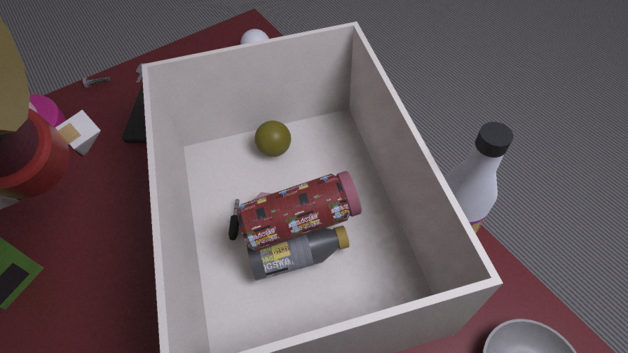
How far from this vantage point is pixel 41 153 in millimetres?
376

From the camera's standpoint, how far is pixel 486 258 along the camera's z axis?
389 millimetres

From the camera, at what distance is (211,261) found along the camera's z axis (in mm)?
576

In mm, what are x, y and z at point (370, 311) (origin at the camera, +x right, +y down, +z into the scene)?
(71, 169, 531)

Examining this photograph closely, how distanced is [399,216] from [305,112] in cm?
23.8

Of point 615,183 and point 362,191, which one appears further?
point 615,183

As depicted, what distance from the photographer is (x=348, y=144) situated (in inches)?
26.96

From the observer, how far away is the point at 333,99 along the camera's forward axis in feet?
2.300

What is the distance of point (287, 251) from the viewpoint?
52.8 cm

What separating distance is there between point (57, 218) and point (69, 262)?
0.266ft

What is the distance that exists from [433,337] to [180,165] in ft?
1.353

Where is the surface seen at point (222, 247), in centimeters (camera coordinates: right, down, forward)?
(-12.7, 9.9, 58.7)

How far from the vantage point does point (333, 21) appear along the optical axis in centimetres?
217.4

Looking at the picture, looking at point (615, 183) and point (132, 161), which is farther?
point (615, 183)

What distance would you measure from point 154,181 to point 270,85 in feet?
0.852

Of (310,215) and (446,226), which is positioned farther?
(310,215)

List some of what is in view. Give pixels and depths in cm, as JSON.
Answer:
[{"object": "plug", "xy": [234, 223], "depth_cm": 59.4}, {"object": "bolt", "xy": [89, 82], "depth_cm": 77.7}, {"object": "jar", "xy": [298, 211], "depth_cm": 48.9}, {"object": "bottle", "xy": [297, 252], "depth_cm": 52.9}]

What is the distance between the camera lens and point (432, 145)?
169.1cm
